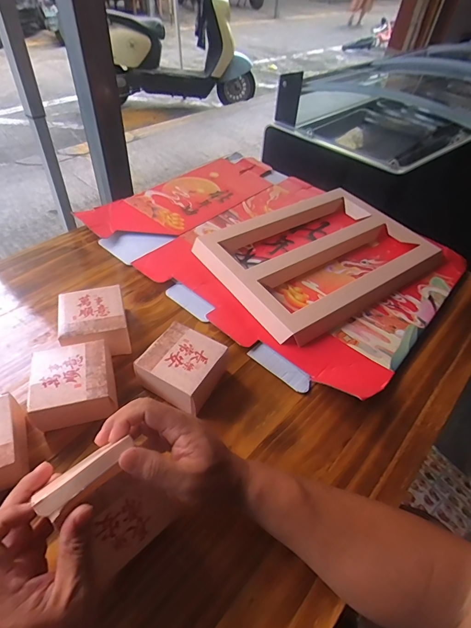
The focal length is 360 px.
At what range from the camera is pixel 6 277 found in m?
0.602

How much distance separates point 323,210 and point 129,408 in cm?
65.7

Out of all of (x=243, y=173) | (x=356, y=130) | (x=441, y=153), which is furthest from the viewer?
(x=356, y=130)

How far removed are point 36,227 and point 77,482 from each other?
6.916 feet

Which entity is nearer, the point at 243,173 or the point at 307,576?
the point at 307,576

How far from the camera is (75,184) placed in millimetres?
2418

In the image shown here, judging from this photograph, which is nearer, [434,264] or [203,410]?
[203,410]

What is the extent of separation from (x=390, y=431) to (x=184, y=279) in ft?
1.274

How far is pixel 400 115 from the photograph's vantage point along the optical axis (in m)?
1.919

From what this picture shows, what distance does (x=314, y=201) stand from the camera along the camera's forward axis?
0.835 metres

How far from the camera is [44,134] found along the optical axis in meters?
1.068

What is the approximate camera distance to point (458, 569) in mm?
303

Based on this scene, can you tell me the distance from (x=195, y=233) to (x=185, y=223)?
40mm

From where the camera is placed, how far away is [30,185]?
2.348 m

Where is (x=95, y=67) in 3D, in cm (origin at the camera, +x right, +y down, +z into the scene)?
(-35.7, -63.0, 91.5)

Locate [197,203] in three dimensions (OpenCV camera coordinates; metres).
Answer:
(-0.085, -0.244, 0.788)

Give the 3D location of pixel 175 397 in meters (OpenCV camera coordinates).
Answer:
(-0.075, 0.104, 0.444)

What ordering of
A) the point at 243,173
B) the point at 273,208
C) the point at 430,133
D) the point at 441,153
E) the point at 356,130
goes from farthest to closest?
1. the point at 356,130
2. the point at 430,133
3. the point at 441,153
4. the point at 243,173
5. the point at 273,208

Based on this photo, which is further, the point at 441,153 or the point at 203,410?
the point at 441,153

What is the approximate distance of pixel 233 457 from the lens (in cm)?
33.9

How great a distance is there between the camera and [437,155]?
109.6 cm

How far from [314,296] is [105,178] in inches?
32.90

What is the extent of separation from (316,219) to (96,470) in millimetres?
677
